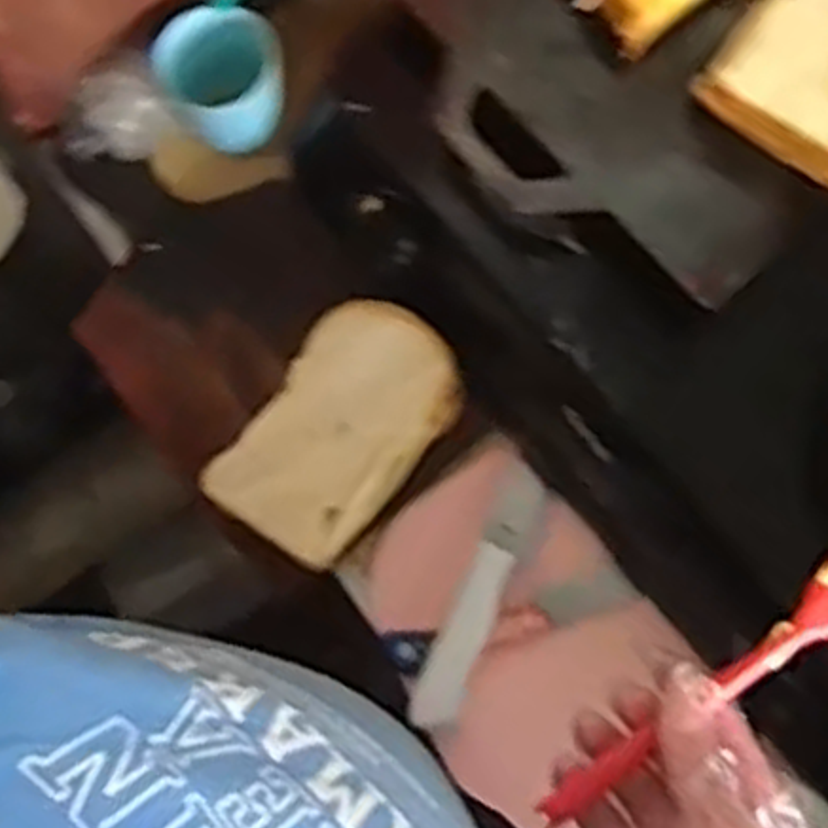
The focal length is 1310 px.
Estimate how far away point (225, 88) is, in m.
0.842
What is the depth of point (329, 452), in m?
0.781
